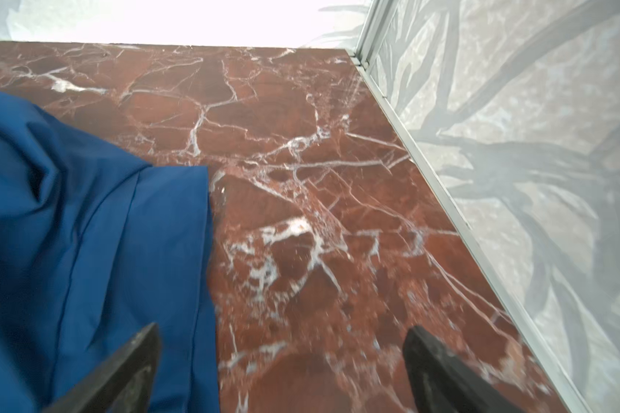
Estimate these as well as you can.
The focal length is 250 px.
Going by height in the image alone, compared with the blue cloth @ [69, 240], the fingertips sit lower.
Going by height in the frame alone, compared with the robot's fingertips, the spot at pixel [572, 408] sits lower.
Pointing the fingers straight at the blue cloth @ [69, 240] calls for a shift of 4.7 in to the left and 0.0 in up.
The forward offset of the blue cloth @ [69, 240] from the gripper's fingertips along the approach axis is 2.3 in.
